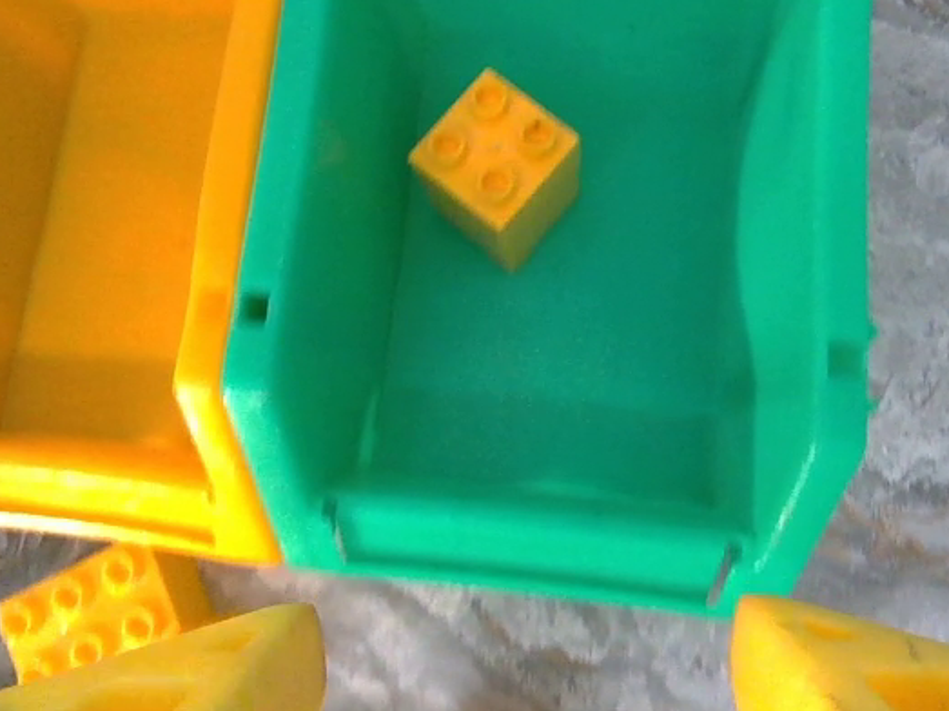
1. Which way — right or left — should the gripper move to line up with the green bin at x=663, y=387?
right
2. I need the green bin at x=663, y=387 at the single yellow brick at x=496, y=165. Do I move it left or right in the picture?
left
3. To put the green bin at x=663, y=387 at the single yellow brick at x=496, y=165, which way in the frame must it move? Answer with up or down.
up
